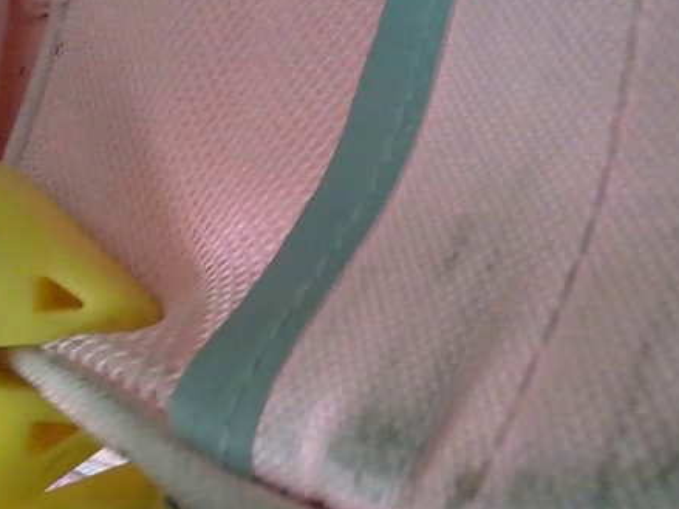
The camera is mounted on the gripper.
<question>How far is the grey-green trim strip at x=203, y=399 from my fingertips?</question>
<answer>~38 millimetres</answer>
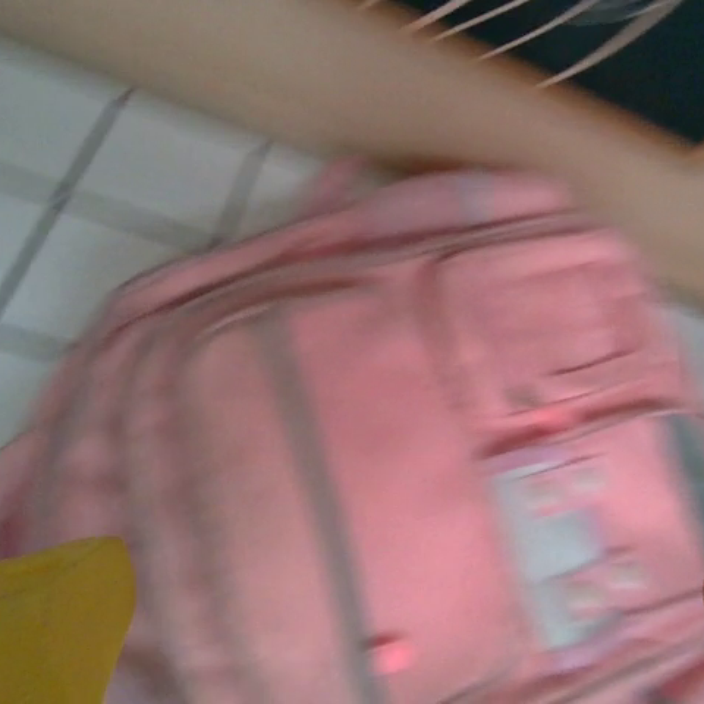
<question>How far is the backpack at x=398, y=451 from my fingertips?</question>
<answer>~213 millimetres</answer>
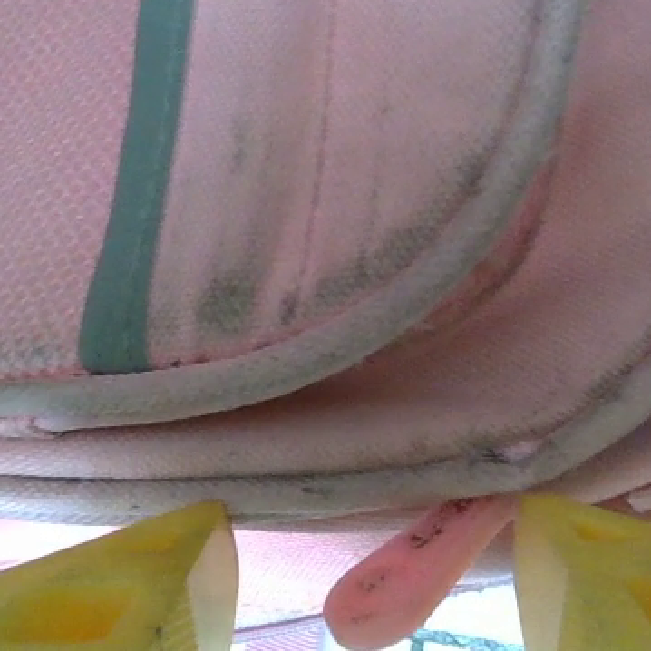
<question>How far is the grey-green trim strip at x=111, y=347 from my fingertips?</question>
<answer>~42 millimetres</answer>
